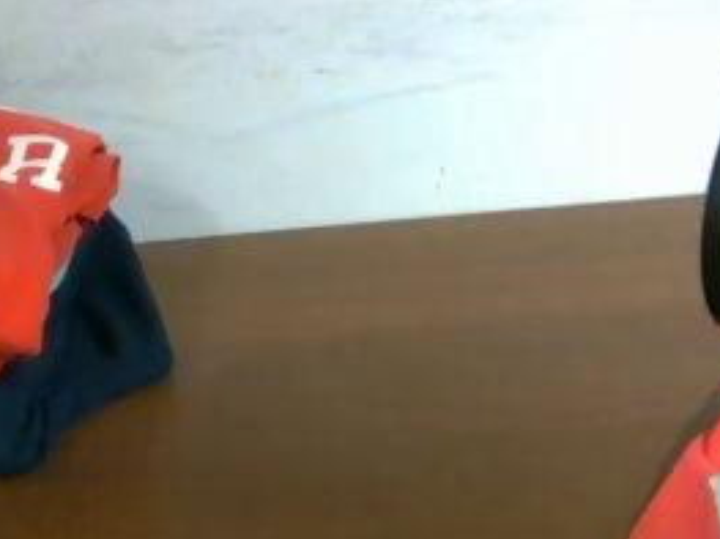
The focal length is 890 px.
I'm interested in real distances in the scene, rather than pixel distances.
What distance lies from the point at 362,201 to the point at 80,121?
20.0cm

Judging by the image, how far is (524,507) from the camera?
369 millimetres

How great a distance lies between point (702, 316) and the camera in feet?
1.679

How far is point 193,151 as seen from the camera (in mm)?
601

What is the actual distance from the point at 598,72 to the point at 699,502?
332 mm

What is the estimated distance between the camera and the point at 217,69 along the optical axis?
58.1 cm

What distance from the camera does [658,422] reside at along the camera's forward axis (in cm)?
42.3

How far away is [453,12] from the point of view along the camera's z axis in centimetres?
59.0

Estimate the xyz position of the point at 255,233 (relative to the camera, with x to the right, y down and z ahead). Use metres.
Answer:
(-0.075, -0.025, 0.625)

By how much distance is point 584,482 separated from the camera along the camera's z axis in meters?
0.384

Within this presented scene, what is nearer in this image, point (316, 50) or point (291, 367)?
point (291, 367)

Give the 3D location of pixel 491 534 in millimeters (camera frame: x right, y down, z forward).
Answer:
(50, 104, 355)

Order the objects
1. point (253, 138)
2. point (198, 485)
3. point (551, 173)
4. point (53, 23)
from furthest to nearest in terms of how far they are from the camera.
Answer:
point (551, 173) → point (253, 138) → point (53, 23) → point (198, 485)

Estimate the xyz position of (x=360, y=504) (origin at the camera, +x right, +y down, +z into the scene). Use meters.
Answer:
(-0.001, 0.098, 0.368)

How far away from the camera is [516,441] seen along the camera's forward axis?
0.409 meters

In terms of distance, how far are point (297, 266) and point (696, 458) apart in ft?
0.881

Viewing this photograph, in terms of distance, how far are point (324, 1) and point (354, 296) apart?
187 millimetres

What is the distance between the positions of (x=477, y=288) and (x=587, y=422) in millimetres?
138

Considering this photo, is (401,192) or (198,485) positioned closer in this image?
(198,485)

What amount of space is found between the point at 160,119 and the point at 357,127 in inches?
5.16

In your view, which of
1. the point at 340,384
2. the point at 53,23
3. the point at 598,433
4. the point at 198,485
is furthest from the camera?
the point at 53,23

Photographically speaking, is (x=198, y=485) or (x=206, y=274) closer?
(x=198, y=485)

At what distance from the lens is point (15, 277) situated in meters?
0.374
